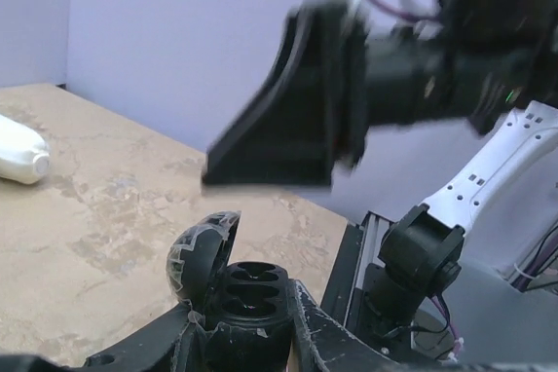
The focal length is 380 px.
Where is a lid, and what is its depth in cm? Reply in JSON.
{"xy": [197, 260], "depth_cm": 11.4}
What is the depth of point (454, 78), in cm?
22.3
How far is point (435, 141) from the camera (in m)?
0.674
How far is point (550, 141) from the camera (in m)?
0.426
